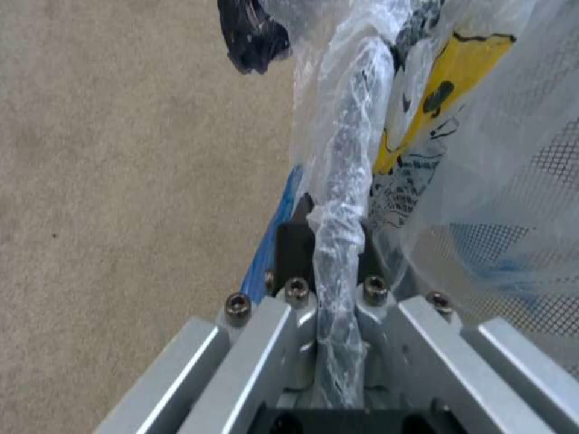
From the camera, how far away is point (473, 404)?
0.062 meters

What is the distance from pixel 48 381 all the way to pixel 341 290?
0.410 m

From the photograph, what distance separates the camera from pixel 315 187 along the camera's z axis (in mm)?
116

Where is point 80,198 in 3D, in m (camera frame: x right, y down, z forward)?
(-0.291, -0.022, 0.407)

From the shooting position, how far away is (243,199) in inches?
17.80

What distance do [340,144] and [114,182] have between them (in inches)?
16.40

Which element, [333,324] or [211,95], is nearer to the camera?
[333,324]

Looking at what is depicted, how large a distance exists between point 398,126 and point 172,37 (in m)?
0.504

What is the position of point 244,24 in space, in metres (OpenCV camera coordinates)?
(-0.026, -0.088, 0.176)

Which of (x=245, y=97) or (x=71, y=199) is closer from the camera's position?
(x=71, y=199)

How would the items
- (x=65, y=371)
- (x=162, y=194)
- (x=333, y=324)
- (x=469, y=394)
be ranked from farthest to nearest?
(x=162, y=194) > (x=65, y=371) > (x=333, y=324) > (x=469, y=394)

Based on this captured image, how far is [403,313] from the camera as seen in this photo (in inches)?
3.34

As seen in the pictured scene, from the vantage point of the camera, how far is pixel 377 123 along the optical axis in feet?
0.340

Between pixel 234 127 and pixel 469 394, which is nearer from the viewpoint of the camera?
pixel 469 394

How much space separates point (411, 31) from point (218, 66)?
46.5 centimetres

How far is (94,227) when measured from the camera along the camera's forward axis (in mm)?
397

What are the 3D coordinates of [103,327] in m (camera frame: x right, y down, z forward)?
(-0.232, 0.102, 0.364)

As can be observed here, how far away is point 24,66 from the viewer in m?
0.468

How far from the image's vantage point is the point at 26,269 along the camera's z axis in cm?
37.6

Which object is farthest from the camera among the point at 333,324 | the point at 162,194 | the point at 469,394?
the point at 162,194

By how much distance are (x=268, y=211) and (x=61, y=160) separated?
306 millimetres

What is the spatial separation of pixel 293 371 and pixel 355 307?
26mm

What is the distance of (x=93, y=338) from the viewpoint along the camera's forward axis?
359 millimetres
